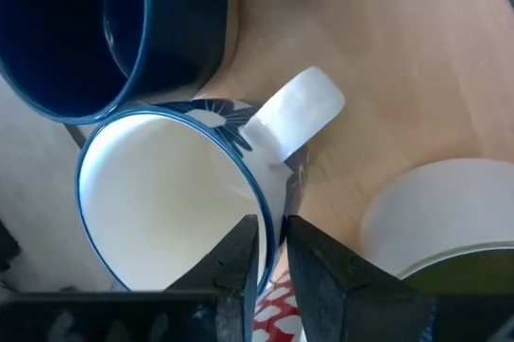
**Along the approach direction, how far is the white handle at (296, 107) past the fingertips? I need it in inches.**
0.2 inches

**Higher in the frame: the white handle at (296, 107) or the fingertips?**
the white handle at (296, 107)

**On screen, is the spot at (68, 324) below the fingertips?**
yes

